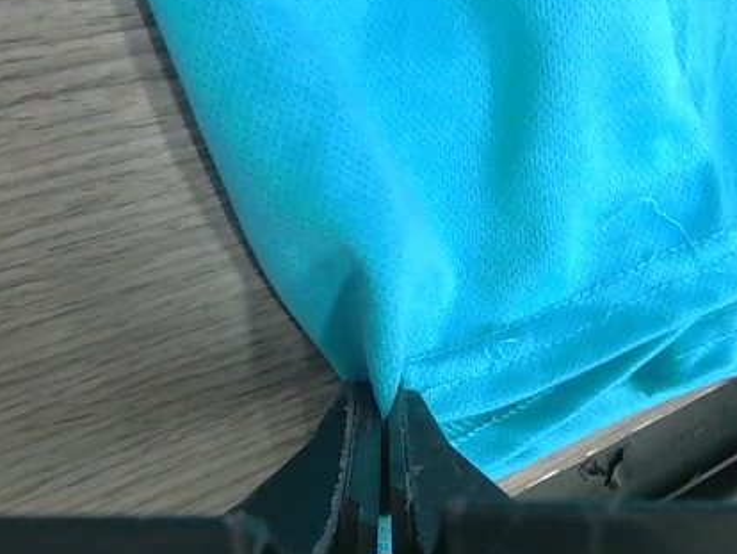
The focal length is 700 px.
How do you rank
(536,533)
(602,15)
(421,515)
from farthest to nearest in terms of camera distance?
(602,15) → (421,515) → (536,533)

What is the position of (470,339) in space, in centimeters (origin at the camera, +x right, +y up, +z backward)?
(2.4, -1.5, -16.2)

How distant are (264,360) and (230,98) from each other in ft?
0.174

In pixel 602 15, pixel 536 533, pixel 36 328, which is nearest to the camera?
pixel 536 533

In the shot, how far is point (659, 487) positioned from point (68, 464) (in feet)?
0.637

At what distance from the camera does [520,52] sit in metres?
0.148

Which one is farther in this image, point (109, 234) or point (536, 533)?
point (109, 234)

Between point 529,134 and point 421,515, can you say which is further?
point 529,134

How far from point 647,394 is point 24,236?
155mm

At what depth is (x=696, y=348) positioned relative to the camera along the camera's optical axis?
18.9cm

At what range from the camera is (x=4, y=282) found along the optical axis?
0.406 feet

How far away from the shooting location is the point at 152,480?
0.458 ft

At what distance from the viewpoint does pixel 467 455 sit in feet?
0.537

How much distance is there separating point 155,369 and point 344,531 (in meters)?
0.075

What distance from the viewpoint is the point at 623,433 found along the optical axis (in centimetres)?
20.2

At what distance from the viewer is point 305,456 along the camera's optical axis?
0.100 meters

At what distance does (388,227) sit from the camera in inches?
5.37

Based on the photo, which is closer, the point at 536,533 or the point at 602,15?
the point at 536,533

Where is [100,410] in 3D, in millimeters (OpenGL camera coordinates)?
(-51, -26, -134)

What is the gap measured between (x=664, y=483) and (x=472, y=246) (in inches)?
5.49

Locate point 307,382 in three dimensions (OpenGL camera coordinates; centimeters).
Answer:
(-1.3, -2.3, -15.2)

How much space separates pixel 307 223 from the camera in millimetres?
134

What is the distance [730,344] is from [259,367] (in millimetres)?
139
